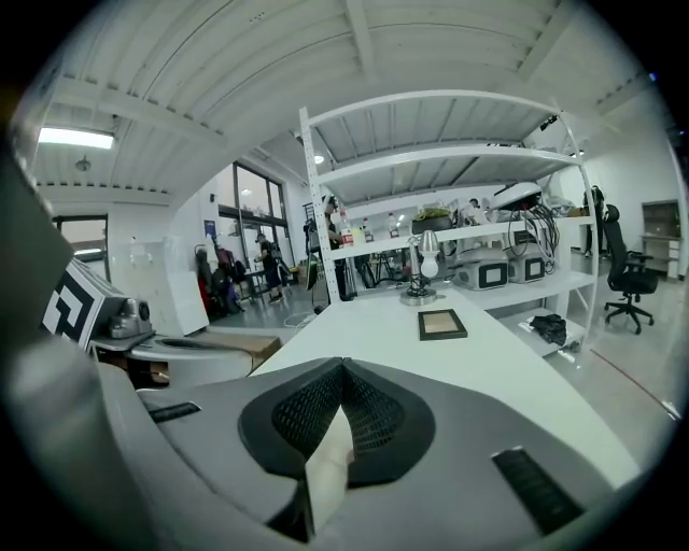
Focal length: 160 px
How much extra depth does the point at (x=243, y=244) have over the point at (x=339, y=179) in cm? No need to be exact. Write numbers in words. Three hundred fifteen centimetres.
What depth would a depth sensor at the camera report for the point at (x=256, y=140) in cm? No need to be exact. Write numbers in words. One hundred forty-six centimetres.
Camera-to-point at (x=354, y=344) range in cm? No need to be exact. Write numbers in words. Thirty-nine centimetres.
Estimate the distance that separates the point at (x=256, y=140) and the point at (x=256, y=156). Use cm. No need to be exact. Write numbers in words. Three hundred sixty-six centimetres.
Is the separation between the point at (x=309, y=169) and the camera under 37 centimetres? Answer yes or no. No.
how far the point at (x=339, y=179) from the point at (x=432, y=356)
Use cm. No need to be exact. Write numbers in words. Eighty-four centimetres.
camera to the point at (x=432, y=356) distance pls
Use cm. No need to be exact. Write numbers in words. Twenty-eight centimetres.
